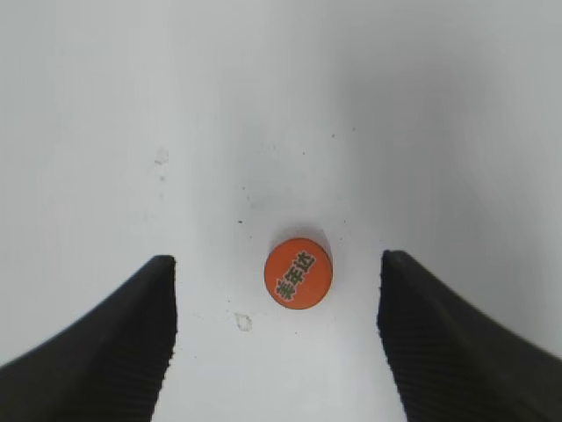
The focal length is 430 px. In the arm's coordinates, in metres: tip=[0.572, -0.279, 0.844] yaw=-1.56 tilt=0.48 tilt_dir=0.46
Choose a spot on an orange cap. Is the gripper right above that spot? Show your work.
Orange cap: at (299, 265)
Where the gripper would land: (304, 259)
Offset right in the image ~ -0.002 m
Offset up in the image ~ -0.003 m
Image right, in the arm's axes = (cos(yaw), sin(yaw)) = (cos(-1.56), sin(-1.56)) = (0.011, -1.000)
Image up, in the arm's axes = (-sin(yaw), cos(yaw)) = (1.000, 0.011)
Move = offset right * image right + offset up * image up = -0.002 * (0.011, -1.000) + (-0.003) * (1.000, 0.011) = (-0.003, 0.002) m
New position = tip + move = (0.572, -0.279) + (-0.003, 0.002) = (0.569, -0.277) m
Distance to move = sqrt((-0.003)**2 + 0.002**2) = 0.004 m
Lined up (within 0.02 m)? 0.004 < 0.02, so yes
